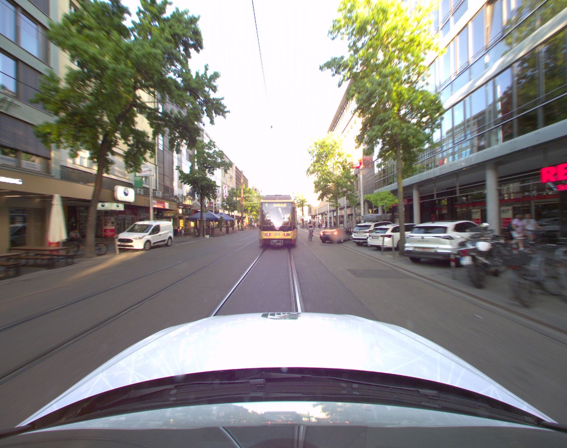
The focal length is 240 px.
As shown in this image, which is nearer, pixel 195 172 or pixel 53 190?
pixel 53 190

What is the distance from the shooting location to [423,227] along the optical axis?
8883 mm

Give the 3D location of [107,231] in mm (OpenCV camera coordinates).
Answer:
(-13900, 565, 18642)

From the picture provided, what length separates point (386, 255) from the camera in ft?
38.7

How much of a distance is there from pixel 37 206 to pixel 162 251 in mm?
7077

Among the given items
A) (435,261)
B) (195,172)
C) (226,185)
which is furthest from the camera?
(226,185)

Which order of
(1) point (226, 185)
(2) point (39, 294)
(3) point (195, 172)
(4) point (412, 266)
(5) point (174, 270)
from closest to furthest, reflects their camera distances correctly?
(2) point (39, 294), (5) point (174, 270), (4) point (412, 266), (3) point (195, 172), (1) point (226, 185)

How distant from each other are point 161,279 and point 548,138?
13.3m

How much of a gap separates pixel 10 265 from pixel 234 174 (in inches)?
2228

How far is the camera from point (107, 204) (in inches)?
631

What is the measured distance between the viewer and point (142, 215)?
22.9 m

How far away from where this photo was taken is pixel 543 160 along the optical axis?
10.4 m

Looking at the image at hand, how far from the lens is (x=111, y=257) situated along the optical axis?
37.6 ft

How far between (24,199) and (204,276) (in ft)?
42.0

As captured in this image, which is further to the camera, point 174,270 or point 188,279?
point 174,270

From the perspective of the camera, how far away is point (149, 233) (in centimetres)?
1497

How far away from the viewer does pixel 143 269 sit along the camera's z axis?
330 inches

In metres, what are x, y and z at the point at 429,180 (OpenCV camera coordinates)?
(9.35, -2.75, 15.63)

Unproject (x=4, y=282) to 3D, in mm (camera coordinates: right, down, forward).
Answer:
(-8178, 1687, 6866)

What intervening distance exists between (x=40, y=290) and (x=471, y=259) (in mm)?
10457

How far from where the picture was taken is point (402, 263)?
379 inches

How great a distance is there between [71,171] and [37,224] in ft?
13.0
